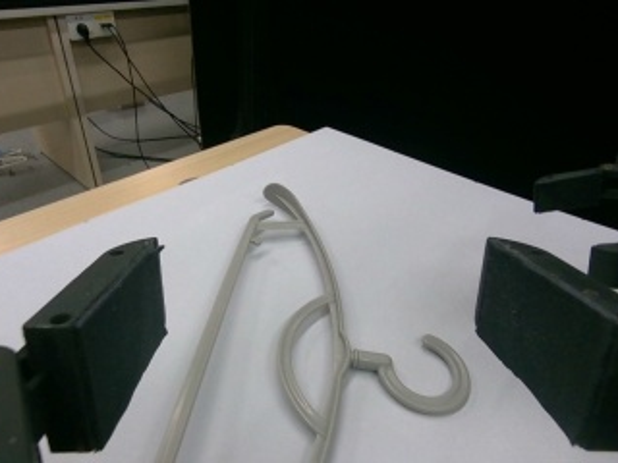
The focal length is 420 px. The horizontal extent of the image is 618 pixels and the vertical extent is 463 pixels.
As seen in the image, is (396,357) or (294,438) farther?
(396,357)

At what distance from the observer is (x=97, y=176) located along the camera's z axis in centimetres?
162.6

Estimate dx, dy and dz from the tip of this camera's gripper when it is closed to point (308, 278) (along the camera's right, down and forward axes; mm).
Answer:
(-6, 35, 259)

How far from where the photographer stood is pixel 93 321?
2.62 inches

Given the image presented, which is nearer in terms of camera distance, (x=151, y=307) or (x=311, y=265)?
(x=151, y=307)

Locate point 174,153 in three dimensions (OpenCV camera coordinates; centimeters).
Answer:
(-61.3, -35.7, 187.4)

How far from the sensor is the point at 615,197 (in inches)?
10.55

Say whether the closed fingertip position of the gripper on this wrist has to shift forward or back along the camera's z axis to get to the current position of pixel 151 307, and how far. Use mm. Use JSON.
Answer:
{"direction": "back", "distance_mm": 24}

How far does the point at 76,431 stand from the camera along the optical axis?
2.63 inches

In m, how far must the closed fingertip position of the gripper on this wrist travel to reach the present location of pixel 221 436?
0.187

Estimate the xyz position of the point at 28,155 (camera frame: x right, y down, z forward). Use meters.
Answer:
(-1.299, -0.353, 1.850)

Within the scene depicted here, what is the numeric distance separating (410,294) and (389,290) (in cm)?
1.8

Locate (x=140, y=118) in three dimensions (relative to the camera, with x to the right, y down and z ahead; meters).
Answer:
(-0.908, -0.607, 2.190)

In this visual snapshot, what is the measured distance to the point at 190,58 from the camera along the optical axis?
1.738 metres

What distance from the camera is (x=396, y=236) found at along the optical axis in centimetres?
43.8

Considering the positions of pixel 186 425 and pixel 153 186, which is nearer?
pixel 186 425

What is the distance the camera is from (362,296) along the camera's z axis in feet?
1.178

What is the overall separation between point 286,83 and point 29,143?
1420mm

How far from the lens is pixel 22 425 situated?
0.048 meters

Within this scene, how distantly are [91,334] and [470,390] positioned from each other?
281mm

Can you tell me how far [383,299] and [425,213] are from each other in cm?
16.2

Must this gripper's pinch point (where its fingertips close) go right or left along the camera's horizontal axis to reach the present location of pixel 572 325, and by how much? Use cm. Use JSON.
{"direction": "right", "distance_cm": 4.2}

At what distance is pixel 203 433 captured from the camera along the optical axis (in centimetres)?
24.8

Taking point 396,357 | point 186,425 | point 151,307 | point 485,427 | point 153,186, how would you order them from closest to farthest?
point 151,307, point 186,425, point 485,427, point 396,357, point 153,186

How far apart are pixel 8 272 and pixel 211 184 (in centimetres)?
23.0

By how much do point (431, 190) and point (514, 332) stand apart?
1.494 feet

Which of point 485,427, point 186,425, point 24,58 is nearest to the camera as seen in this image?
point 186,425
